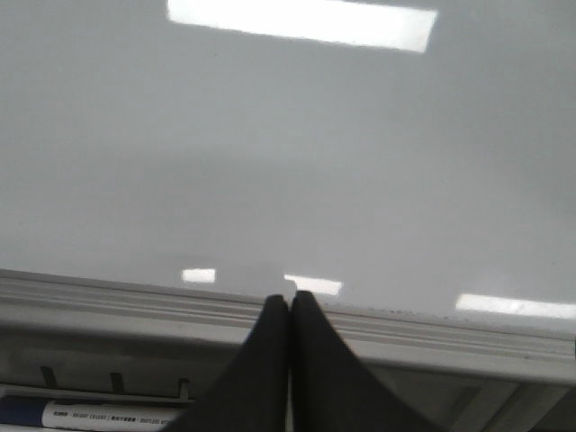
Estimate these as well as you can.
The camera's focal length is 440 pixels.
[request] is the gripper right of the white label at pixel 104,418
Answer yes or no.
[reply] Yes.
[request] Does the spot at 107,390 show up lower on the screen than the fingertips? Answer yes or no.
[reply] Yes.
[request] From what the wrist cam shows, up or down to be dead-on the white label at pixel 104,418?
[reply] Down.
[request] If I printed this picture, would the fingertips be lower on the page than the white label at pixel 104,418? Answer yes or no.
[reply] No.
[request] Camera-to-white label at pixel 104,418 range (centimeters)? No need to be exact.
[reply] 27 cm.
